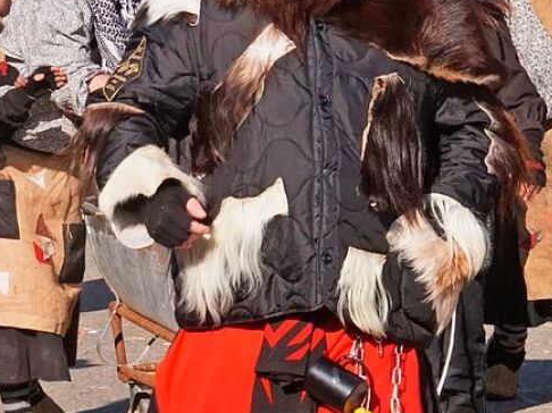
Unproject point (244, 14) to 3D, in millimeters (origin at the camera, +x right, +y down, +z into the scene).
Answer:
(-61, -376, 4190)

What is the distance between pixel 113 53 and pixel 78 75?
0.19m

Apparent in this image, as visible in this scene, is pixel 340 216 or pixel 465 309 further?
pixel 465 309

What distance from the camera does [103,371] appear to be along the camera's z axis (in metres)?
9.22

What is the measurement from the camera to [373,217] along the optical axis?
4.16 m

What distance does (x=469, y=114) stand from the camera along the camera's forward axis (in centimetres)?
429

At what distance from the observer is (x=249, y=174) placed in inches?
164

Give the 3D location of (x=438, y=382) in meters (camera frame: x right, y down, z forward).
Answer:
(0.47, 0.51, 6.16)

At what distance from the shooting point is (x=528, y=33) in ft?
24.6

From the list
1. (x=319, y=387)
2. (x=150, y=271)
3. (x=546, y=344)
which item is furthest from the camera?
(x=546, y=344)

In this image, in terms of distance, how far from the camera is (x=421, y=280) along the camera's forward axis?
412 centimetres

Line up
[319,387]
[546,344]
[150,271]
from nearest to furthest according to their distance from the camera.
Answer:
1. [319,387]
2. [150,271]
3. [546,344]

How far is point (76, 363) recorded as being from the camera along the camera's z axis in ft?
30.7

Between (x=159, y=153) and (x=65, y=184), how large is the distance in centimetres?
331

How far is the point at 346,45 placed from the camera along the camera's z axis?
4.18 metres

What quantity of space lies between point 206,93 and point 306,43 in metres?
0.22

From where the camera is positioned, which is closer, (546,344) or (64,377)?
(64,377)

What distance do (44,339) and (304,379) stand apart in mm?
3438

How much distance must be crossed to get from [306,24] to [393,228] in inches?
17.1

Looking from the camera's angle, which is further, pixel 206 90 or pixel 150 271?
pixel 150 271

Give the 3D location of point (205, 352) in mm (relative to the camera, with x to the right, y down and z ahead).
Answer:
(-139, 286, 4216)

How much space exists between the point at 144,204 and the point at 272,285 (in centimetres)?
29

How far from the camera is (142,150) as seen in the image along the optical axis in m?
4.16
